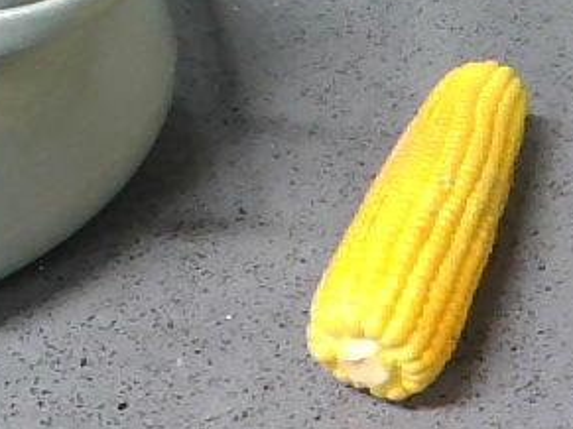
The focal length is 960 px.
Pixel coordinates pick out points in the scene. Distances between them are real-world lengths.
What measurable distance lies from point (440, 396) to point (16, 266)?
0.166 metres

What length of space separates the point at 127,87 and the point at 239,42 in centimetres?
12.7

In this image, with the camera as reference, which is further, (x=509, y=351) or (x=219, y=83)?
(x=219, y=83)

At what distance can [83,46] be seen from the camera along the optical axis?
351mm

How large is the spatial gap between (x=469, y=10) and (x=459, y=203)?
187 millimetres

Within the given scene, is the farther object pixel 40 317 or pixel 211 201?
pixel 211 201

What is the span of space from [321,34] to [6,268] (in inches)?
7.87

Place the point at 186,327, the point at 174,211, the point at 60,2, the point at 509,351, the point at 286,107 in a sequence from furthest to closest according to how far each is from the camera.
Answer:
the point at 286,107 → the point at 174,211 → the point at 186,327 → the point at 509,351 → the point at 60,2

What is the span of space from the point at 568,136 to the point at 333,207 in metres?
0.107

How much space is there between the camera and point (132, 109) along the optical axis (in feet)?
1.271

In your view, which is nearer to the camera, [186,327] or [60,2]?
[60,2]

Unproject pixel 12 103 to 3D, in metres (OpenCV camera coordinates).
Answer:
(-0.089, -0.036, 0.337)

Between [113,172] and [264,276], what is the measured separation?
0.071 metres

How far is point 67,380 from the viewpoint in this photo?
14.07 inches

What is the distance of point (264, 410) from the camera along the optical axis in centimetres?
33.4

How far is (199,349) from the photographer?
1.175 feet

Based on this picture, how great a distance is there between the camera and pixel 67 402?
0.350 m

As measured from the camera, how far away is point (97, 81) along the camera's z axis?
36.2cm

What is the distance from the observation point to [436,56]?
0.464 metres

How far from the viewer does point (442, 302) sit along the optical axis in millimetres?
309

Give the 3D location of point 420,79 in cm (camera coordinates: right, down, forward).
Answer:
(6.3, -6.3, 45.2)

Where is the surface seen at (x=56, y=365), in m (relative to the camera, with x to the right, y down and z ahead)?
(-0.083, 0.055, 0.364)

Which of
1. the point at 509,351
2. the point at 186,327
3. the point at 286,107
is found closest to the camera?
the point at 509,351
